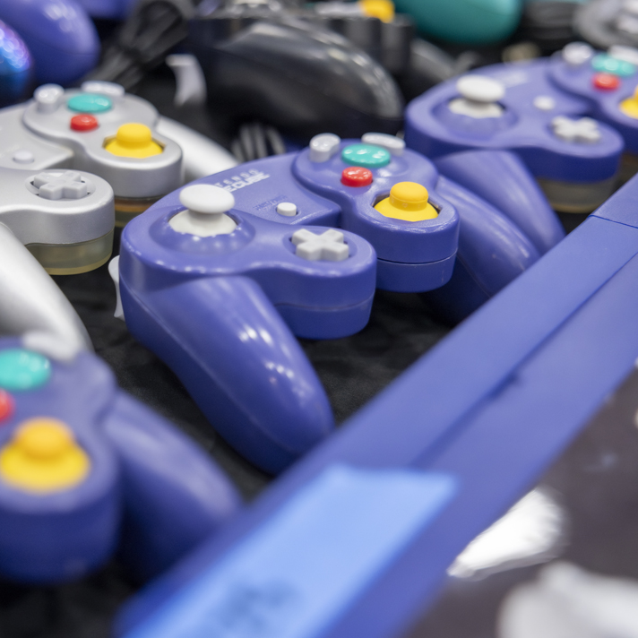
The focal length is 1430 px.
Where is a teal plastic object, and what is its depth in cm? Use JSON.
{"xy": [17, 370], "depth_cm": 32.3}
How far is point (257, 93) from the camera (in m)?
0.525
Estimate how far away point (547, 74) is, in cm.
52.5
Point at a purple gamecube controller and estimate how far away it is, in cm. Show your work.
Pixel: (298, 275)
Edges: (143, 343), (472, 194)
Span in pixels = sqrt((472 - 143)^2 + (343 - 194)^2) = 361 px
Actual span: about 9.6 cm
Distance = focal length * actual span / span in pixels = 1430 * 9.6 / 361 = 38.0 cm
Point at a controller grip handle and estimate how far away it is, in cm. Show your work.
Pixel: (235, 365)
Edges: (123, 257), (314, 444)
Span in pixels = sqrt((314 - 123)^2 + (444 - 257)^2) = 267 px
Actual span: about 6.8 cm
Distance = focal length * actual span / span in pixels = 1430 * 6.8 / 267 = 36.4 cm
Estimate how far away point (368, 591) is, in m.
0.294
